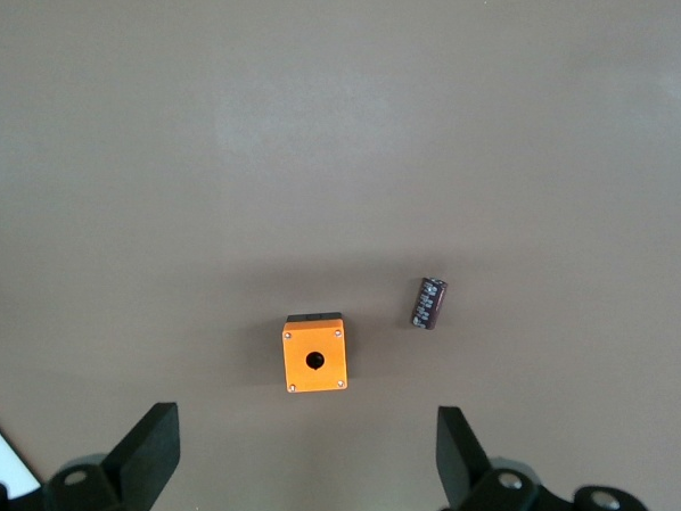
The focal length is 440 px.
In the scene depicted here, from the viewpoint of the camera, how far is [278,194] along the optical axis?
548 mm

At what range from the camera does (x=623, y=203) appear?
562mm

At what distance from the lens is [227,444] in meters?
0.605

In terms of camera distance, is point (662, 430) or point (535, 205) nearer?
point (535, 205)

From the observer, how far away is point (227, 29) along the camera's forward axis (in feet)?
1.683

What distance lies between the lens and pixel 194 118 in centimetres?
53.0

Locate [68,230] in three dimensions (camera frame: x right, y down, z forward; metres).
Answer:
(-0.340, -0.031, 0.548)

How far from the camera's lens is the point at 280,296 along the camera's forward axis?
1.873 ft

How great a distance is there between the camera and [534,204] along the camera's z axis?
559mm

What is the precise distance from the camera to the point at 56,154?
0.532 metres

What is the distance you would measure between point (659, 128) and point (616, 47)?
0.115 metres

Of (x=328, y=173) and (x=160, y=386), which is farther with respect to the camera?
(x=160, y=386)

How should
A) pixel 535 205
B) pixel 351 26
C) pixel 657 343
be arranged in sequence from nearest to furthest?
pixel 351 26 → pixel 535 205 → pixel 657 343

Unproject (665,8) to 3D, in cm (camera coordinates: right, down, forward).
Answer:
(38.8, -29.5, 52.2)

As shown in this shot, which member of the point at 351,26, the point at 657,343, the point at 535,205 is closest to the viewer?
the point at 351,26

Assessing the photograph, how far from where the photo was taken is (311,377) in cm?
52.5

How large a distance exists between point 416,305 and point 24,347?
0.517 m

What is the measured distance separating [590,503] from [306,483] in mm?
596

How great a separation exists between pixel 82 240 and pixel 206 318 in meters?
0.182

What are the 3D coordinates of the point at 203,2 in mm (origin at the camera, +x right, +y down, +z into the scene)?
(-159, -293, 507)

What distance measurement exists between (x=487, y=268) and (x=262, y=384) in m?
0.336

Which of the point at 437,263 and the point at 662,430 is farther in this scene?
the point at 662,430

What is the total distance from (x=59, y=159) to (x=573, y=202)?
64.2 cm
